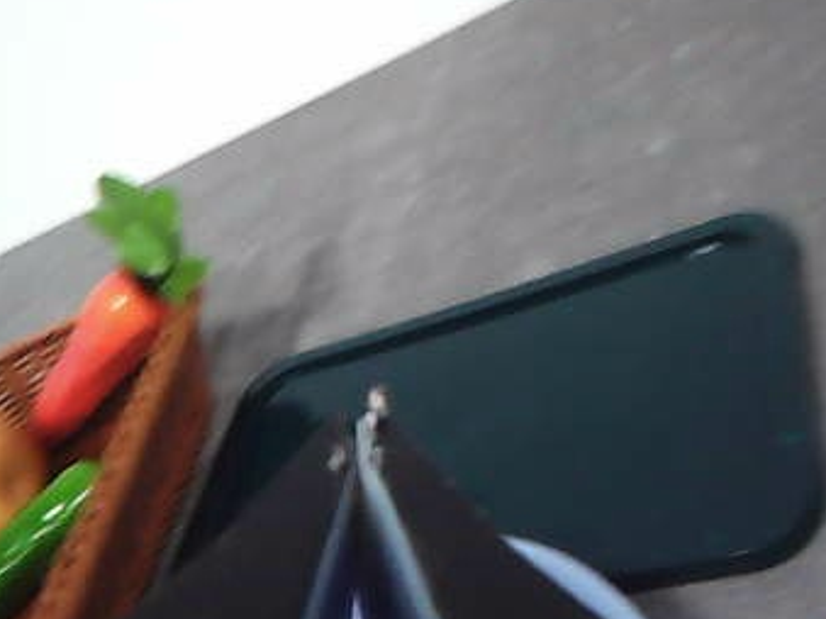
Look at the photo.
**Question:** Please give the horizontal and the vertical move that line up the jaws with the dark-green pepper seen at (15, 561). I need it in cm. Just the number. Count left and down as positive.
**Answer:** (+15.1, +23.8)

